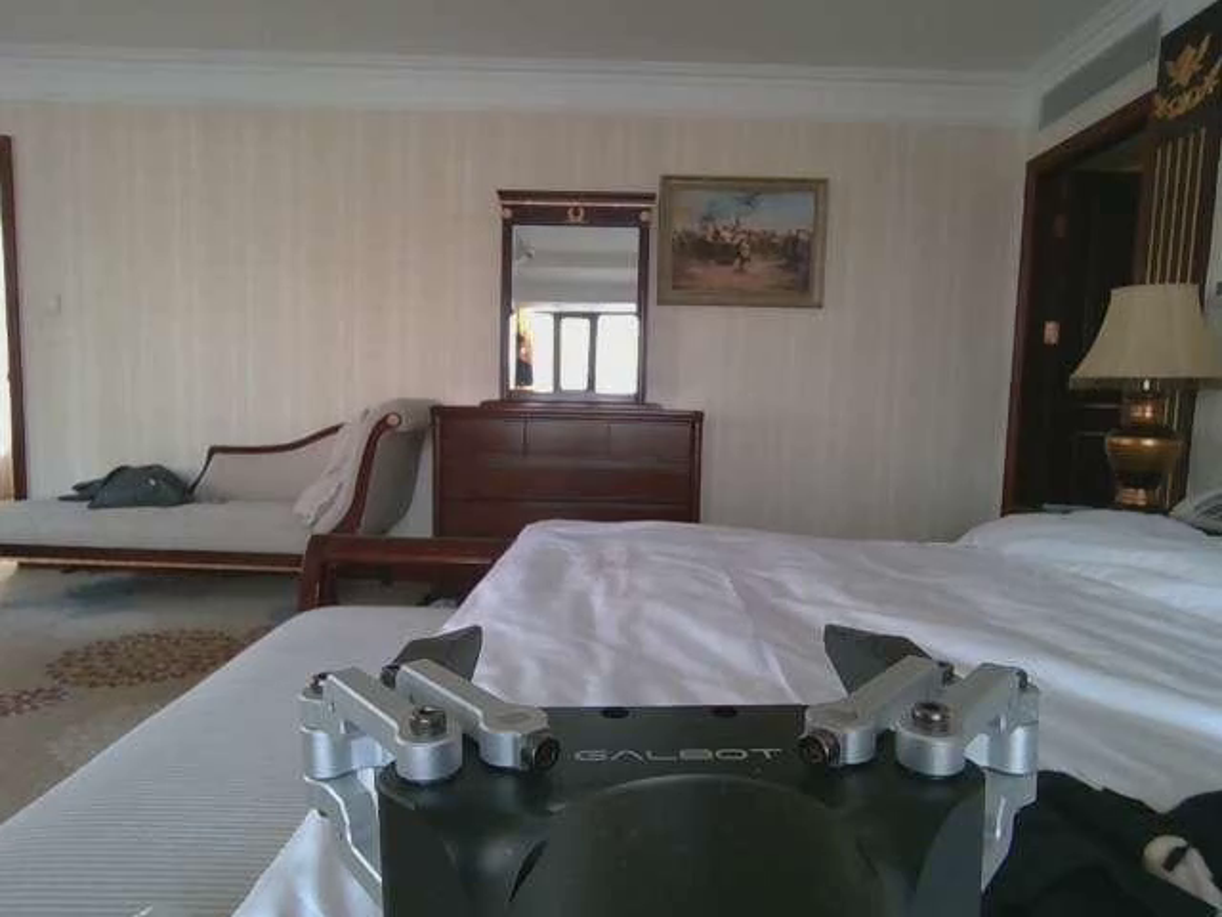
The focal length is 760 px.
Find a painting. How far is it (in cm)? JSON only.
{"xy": [739, 239], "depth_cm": 359.9}
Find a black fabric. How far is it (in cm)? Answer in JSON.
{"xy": [146, 486], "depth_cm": 336.7}
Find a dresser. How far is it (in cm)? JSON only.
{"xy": [516, 467], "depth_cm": 321.9}
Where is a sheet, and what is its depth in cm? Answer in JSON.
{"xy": [634, 612], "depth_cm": 105.9}
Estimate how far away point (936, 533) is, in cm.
373.1
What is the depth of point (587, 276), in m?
3.58
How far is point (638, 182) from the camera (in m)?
3.58
